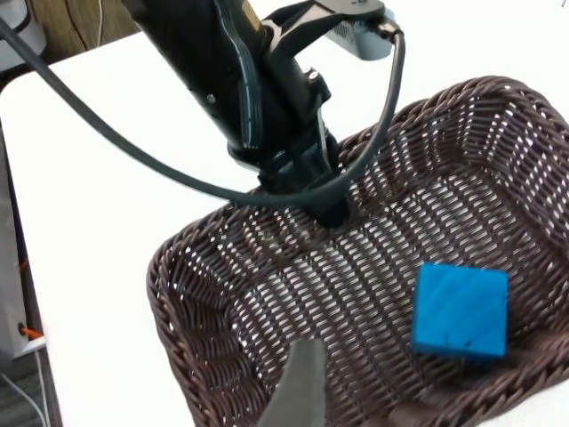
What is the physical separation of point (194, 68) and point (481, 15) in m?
0.523

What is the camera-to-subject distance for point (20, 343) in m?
1.334

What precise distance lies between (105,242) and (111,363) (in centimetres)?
13.0

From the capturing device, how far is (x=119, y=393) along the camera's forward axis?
496 mm

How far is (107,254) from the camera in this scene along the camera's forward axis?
56.5 centimetres

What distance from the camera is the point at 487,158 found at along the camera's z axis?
47.9cm

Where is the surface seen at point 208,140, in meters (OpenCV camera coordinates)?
(-0.086, -0.101, 0.623)

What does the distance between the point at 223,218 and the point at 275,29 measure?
0.167 m

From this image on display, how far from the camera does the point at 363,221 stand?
48.9cm

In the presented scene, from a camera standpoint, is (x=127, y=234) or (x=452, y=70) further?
(x=452, y=70)

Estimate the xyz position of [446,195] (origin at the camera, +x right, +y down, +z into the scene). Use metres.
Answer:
(0.147, -0.031, 0.490)

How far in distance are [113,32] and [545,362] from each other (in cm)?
174.6

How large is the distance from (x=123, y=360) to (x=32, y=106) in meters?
0.354

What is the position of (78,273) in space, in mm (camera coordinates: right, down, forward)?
(-209, 45, 557)

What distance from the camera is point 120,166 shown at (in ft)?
2.023

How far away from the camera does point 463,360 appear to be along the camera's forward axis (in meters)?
0.413

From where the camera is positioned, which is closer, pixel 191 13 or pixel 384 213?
pixel 191 13

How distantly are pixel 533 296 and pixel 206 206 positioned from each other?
12.89 inches

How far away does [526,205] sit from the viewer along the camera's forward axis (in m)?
0.460

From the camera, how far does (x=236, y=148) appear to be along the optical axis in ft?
1.088

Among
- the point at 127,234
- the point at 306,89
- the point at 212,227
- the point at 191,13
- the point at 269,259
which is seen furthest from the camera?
the point at 127,234

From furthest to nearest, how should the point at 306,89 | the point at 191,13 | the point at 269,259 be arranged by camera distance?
the point at 269,259, the point at 306,89, the point at 191,13

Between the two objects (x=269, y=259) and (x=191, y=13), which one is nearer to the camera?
(x=191, y=13)
